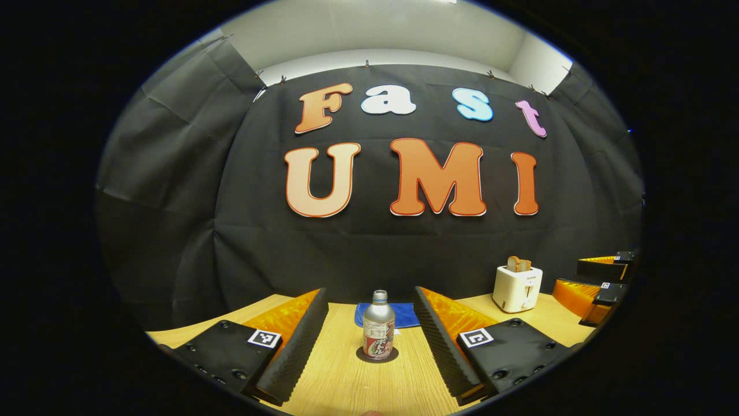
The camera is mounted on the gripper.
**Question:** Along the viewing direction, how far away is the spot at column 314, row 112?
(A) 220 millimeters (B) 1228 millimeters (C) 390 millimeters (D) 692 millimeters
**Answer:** D

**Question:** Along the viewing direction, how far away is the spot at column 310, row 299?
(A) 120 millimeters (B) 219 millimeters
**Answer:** A

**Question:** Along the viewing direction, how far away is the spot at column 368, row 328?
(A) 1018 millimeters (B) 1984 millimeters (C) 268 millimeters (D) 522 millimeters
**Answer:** C

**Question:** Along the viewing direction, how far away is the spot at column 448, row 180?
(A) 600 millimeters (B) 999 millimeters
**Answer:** A

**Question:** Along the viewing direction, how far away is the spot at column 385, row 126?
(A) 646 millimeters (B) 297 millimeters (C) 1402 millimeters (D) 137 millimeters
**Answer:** A

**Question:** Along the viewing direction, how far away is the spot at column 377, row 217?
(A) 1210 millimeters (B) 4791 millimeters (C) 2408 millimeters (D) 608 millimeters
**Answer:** D

